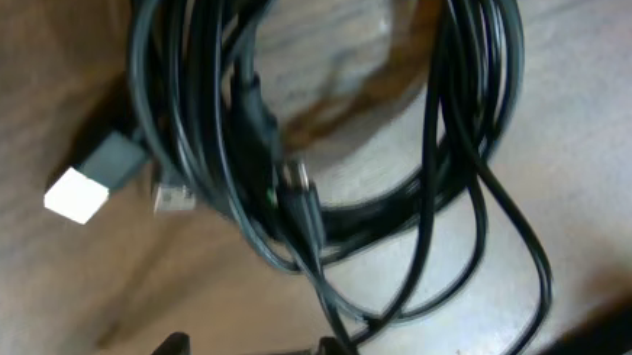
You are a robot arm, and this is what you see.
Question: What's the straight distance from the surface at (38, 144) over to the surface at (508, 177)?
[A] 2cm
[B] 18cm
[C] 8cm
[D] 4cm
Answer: [B]

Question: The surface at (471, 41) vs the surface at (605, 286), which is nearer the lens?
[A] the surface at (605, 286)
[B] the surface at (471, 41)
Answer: [B]

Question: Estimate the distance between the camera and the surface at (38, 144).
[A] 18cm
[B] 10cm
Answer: [B]

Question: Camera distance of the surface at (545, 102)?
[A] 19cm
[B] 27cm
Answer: [A]

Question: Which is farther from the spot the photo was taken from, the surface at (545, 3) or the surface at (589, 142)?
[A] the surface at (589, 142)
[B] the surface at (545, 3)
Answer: [A]

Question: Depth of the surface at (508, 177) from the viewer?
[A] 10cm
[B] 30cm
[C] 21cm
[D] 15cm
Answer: [C]

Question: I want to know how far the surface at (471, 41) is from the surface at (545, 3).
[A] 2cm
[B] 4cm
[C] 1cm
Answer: [B]

